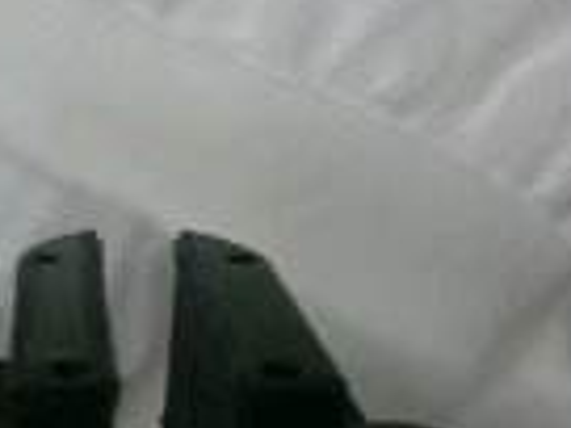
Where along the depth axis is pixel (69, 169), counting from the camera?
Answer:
20.7 cm, roughly.
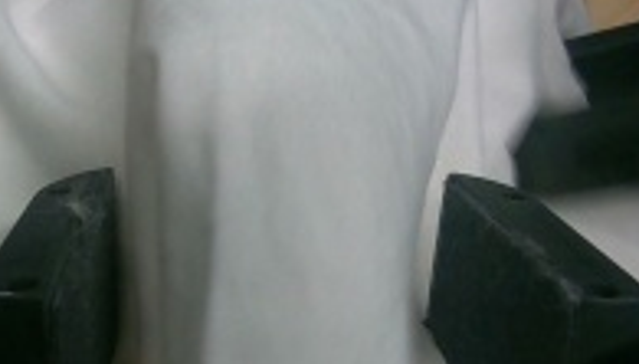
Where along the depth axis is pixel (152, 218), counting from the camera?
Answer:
9.6 cm, roughly.
